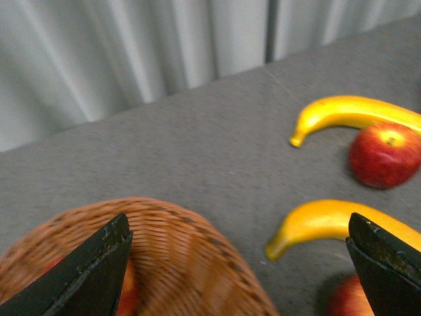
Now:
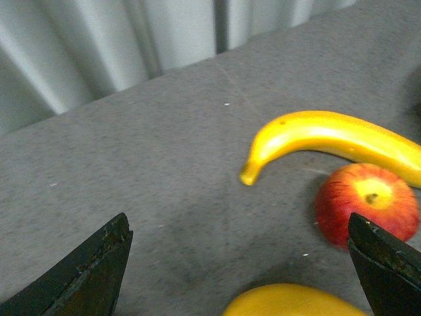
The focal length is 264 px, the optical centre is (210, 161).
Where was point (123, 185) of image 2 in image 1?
[201, 147]
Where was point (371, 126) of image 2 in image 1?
[389, 105]
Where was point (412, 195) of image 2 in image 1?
[418, 139]
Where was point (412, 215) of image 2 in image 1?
[418, 149]
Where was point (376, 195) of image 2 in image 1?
[393, 139]
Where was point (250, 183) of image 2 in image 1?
[298, 144]
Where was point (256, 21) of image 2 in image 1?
[296, 40]
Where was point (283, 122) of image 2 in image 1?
[323, 103]
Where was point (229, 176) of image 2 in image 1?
[281, 142]
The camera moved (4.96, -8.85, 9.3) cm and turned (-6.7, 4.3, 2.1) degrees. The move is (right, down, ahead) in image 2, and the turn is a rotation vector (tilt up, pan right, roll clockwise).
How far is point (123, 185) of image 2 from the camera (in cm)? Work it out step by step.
In image 1: (201, 147)
Lens distortion: small
With the camera's turn undone = (201, 147) rotated by (6.7, -4.3, -2.1) degrees = (180, 116)
Parallax in y = 116 − 185 = -69 px
Pixels from centre = 116 − 161 = -45 px
Depth = (focal length × move down − pixels from centre × move ahead) ÷ parallax = (264 × (-8.85) − (-45) × 9.3) ÷ (-69) = (-2336.4 − (-418.5)) ÷ (-69) = -1917.9 ÷ (-69) = 27.8 cm
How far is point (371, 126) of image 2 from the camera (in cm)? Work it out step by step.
In image 1: (389, 105)
Lens distortion: small
With the camera's turn undone = (389, 105) rotated by (6.7, -4.3, -2.1) degrees = (364, 69)
Parallax in y = 69 − 126 = -57 px
Pixels from centre = 69 − 161 = -92 px
Depth = (focal length × move down − pixels from centre × move ahead) ÷ parallax = (264 × (-8.85) − (-92) × 9.3) ÷ (-57) = (-2336.4 − (-855.6)) ÷ (-57) = -1480.8 ÷ (-57) = 26.0 cm
